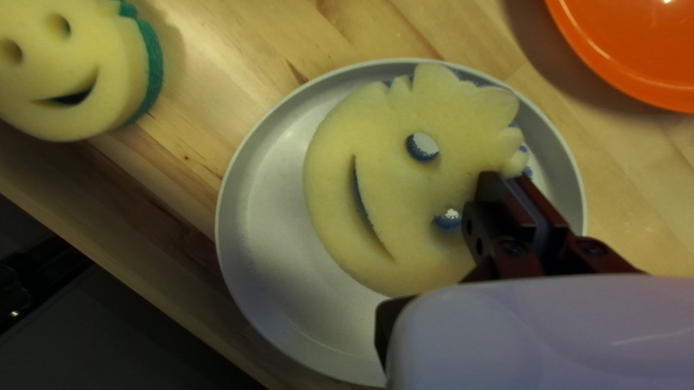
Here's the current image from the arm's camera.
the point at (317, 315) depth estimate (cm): 31.2
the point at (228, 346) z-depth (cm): 33.2
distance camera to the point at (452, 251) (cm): 16.6
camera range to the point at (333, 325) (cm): 31.5
